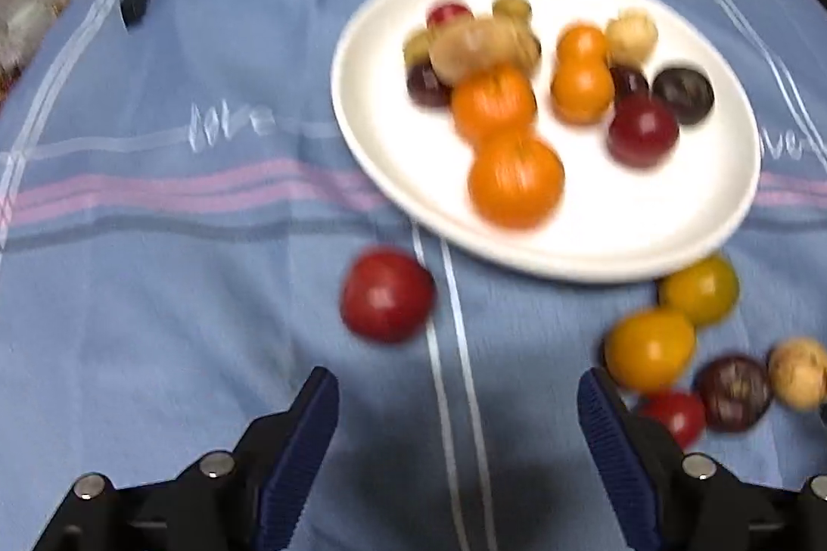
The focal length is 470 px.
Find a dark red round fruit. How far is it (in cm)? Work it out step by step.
Position in the image: (387, 301)
Opposite edges: (367, 338), (406, 255)
Span in the image = sqrt((406 - 367)^2 + (338 - 255)^2) = 92 px
Real span: about 3.7 cm
Distance = focal length * real span / span in the image = 470 * 3.7 / 92 = 18.9 cm
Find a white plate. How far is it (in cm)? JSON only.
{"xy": [617, 226], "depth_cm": 22.9}
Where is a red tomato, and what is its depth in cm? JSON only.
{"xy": [681, 410], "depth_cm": 17.0}
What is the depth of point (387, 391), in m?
0.192
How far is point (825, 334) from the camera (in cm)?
21.1
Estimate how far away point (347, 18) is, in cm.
29.5
